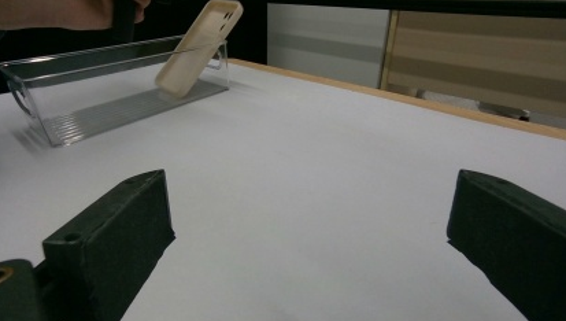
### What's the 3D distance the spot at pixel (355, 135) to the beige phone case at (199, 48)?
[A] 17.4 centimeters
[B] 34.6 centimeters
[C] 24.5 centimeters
[C]

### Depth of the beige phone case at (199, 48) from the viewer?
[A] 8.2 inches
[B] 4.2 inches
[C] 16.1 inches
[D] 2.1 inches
[C]

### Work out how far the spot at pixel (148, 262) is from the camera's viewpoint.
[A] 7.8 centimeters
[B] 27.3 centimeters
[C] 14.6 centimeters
[A]

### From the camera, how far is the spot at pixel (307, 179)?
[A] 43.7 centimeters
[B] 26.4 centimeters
[B]

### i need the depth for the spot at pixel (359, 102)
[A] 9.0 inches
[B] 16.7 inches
[B]

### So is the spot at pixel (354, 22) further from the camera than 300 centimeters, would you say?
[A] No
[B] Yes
[A]

